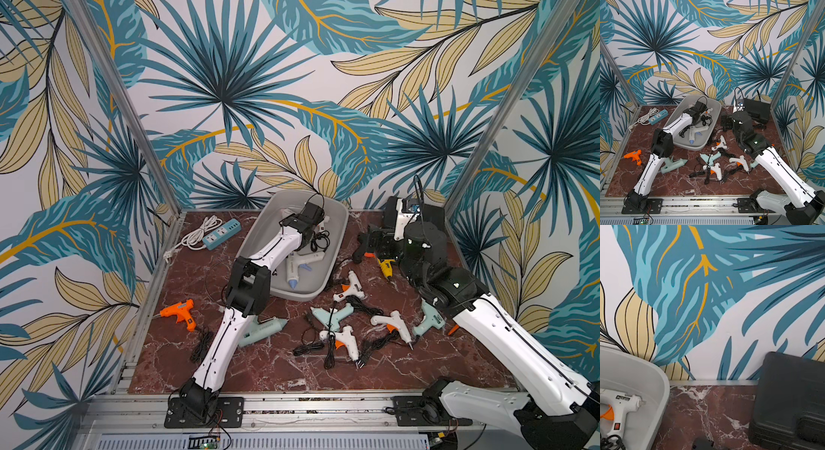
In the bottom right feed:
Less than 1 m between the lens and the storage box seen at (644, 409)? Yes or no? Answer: Yes.
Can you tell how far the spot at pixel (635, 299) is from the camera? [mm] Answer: 528 mm.
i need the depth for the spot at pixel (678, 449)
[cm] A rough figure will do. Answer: 49 cm.
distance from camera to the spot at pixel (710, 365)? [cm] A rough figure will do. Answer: 63 cm.
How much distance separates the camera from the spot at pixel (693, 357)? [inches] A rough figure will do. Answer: 24 in.
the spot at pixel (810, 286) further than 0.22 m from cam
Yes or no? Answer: Yes.
